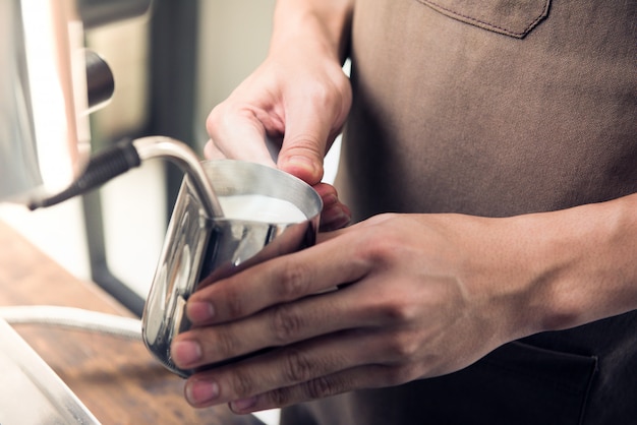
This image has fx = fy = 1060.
the steam wand depth value (cm) ... 48.8
more remote of the stainless steel milk pitcher and the point at (x=392, y=39) ... point at (x=392, y=39)
depth reading for the point at (x=584, y=129) (cm) ... 71.9
direct distance the stainless steel milk pitcher at (x=220, y=243)–the steam wand at (x=134, y=159) (cm) ... 8.6
the point at (x=588, y=31) distance to camera (cm) ... 70.2
the point at (x=535, y=135) range from camera (cm) ... 73.9
